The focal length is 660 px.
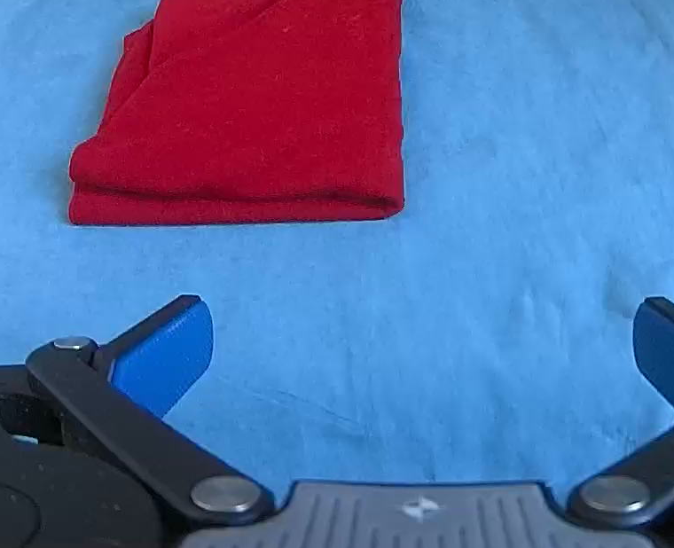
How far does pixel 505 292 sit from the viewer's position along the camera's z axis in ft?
1.302

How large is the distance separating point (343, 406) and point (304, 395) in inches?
0.92

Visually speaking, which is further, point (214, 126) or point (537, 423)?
point (214, 126)

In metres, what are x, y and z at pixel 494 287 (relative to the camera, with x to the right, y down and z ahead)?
(0.096, 0.009, 0.400)

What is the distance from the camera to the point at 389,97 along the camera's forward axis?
19.39 inches

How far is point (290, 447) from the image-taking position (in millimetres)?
356

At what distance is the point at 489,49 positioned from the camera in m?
0.533

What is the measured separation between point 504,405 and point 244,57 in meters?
0.344

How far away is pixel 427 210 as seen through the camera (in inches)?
17.29

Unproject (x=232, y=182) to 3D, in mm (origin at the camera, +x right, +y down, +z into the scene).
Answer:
(-73, -63, 457)

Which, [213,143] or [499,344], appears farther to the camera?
[213,143]

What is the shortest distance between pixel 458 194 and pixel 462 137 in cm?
5.6

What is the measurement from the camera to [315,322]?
0.399 metres

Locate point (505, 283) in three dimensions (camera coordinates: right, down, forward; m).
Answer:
(0.103, 0.007, 0.401)

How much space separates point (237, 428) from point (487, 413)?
138 millimetres

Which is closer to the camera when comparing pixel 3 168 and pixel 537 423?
pixel 537 423

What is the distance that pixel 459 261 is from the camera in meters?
0.414

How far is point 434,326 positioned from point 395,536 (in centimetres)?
33.3

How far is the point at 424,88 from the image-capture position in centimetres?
51.1

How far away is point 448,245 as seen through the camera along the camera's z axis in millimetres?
422

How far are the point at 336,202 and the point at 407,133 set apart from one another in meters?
0.085
